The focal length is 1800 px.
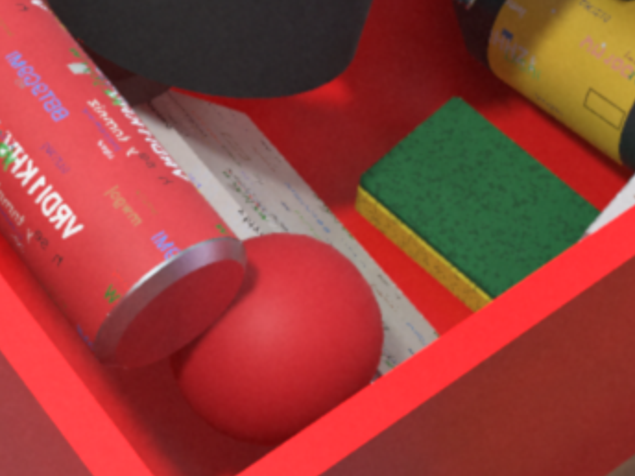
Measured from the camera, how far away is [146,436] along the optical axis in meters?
0.673

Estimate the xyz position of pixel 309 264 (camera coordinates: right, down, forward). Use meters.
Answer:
(-0.003, 0.008, 0.545)

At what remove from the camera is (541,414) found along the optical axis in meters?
0.539

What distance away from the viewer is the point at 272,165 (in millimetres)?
688

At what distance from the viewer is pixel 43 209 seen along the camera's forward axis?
1.658 ft

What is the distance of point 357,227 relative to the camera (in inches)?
28.50

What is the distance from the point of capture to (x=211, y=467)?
2.192ft

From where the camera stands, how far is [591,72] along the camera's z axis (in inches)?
27.33

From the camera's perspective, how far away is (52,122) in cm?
51.1

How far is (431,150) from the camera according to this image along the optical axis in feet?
2.348
